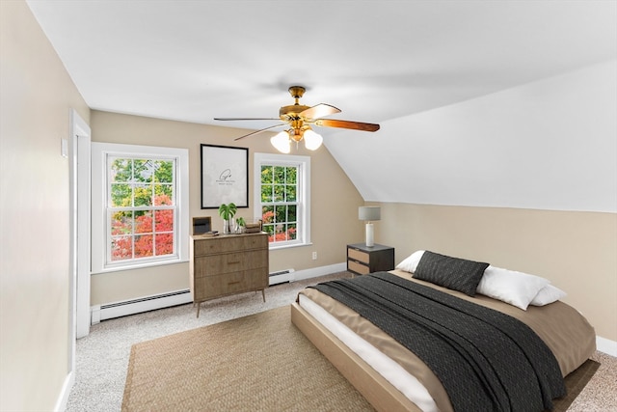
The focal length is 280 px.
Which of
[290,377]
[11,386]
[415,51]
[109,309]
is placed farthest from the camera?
[109,309]

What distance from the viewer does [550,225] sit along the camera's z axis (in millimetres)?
3113

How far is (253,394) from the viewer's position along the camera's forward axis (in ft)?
6.94

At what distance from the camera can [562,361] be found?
82.8 inches

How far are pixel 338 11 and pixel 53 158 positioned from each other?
6.49ft

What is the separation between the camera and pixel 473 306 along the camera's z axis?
2346 mm

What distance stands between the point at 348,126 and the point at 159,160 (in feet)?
8.54

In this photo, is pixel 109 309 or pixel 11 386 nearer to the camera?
pixel 11 386

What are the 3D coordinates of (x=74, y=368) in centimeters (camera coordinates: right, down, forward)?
(-193, 134, 233)

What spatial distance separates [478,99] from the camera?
2.73 meters

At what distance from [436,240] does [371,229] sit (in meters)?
0.98

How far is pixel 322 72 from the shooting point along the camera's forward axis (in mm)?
2234

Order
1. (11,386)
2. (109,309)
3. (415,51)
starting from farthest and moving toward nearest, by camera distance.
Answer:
(109,309), (415,51), (11,386)

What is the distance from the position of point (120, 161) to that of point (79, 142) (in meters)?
0.56

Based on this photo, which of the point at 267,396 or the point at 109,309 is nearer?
the point at 267,396

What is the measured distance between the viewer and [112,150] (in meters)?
3.29

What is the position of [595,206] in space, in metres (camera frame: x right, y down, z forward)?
(2.83, 0.01, 2.78)

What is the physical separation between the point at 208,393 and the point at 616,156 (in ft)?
12.4

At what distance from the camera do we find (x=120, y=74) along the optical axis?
2289mm

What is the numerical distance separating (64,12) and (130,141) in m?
2.10

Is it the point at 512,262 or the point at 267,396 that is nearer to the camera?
the point at 267,396

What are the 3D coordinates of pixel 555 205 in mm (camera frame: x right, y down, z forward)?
(2671, -10, 3043)

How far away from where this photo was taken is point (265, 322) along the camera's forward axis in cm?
324
